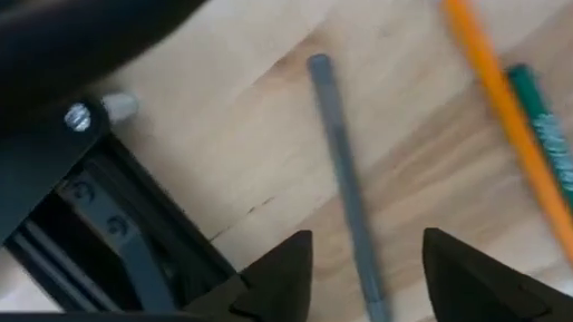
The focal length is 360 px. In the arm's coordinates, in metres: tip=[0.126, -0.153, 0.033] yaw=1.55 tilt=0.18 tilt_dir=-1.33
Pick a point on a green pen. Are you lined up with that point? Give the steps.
Green pen: at (557, 164)
Going straight down, the gripper lands at: (381, 182)
Gap right in the picture ≈ 0.067 m
Gap up in the picture ≈ 0.013 m
Picture right, in the arm's axes = (cos(yaw), sin(yaw)) = (cos(1.55), sin(1.55)) = (0.021, 1.000)
Picture up, in the arm's axes = (-sin(yaw), cos(yaw)) = (-1.000, 0.021)
Move = gap right · picture right + gap up · picture up = 0.067 · (0.021, 1.000) + 0.013 · (-1.000, 0.021) = (-0.012, 0.067) m
Goal = tip + move = (0.126, -0.153) + (-0.012, 0.067) = (0.114, -0.086) m
Length of the move = √((-0.012)² + 0.067²) = 0.068 m
Lined up (within 0.02 m)? 0.068 ≥ 0.02, so no
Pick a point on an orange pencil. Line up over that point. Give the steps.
Orange pencil: at (502, 104)
Going straight down, the gripper lands at: (381, 182)
Gap right in the picture ≈ 0.043 m
Gap up in the picture ≈ 0.035 m
Picture right, in the arm's axes = (cos(yaw), sin(yaw)) = (cos(1.55), sin(1.55)) = (0.021, 1.000)
Picture up, in the arm's axes = (-sin(yaw), cos(yaw)) = (-1.000, 0.021)
Move = gap right · picture right + gap up · picture up = 0.043 · (0.021, 1.000) + 0.035 · (-1.000, 0.021) = (-0.034, 0.044) m
Goal = tip + move = (0.126, -0.153) + (-0.034, 0.044) = (0.092, -0.109) m
Length of the move = √((-0.034)² + 0.044²) = 0.056 m
Already lined up (within 0.02 m)? 0.056 ≥ 0.02, so no
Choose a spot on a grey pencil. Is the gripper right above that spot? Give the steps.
Grey pencil: at (351, 204)
Going straight down, the gripper lands at: (381, 182)
Gap right in the picture ≈ -0.013 m
Gap up in the picture ≈ -0.012 m
Picture right, in the arm's axes = (cos(yaw), sin(yaw)) = (cos(1.55), sin(1.55)) = (0.021, 1.000)
Picture up, in the arm's axes = (-sin(yaw), cos(yaw)) = (-1.000, 0.021)
Move = gap right · picture right + gap up · picture up = -0.013 · (0.021, 1.000) + (-0.012) · (-1.000, 0.021) = (0.012, -0.013) m
Goal = tip + move = (0.126, -0.153) + (0.012, -0.013) = (0.138, -0.166) m
Length of the move = √(0.012² + (-0.013)²) = 0.018 m
Lined up (within 0.02 m)? 0.018 < 0.02, so yes
